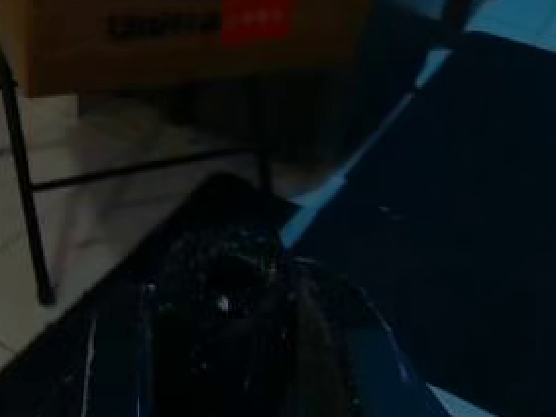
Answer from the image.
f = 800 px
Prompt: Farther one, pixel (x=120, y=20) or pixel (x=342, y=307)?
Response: pixel (x=120, y=20)

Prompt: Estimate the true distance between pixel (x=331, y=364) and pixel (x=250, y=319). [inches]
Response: 0.6in

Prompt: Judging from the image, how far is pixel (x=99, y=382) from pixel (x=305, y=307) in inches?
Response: 0.9in

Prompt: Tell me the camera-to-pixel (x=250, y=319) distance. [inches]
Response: 3.6in

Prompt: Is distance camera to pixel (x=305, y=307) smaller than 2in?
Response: nope

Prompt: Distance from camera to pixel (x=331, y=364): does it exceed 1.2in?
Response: yep

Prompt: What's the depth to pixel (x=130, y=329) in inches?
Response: 3.1in

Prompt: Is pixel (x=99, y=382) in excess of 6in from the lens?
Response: nope

